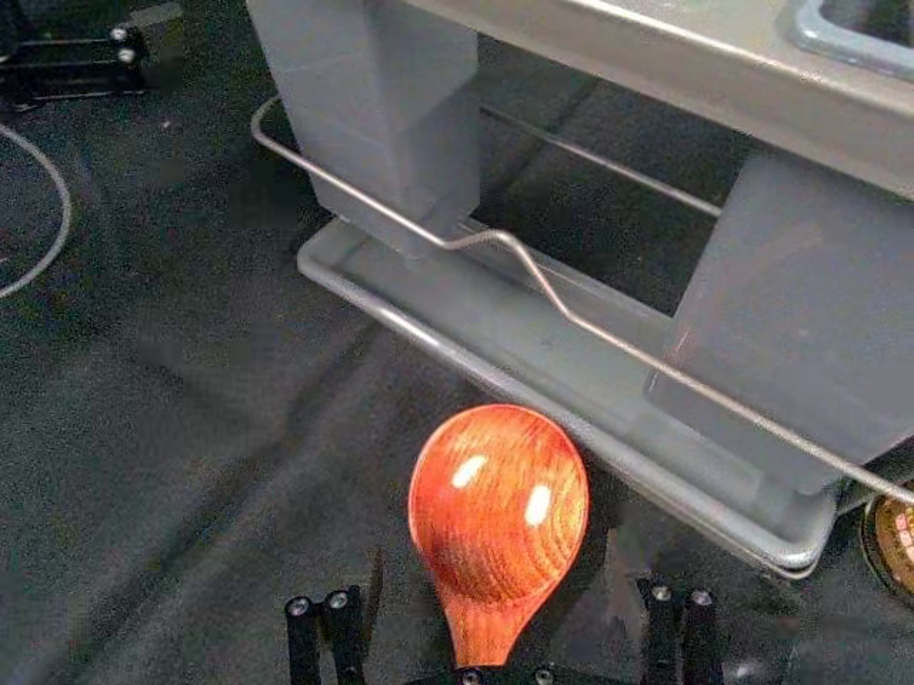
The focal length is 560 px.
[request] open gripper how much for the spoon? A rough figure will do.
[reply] About 6 cm.
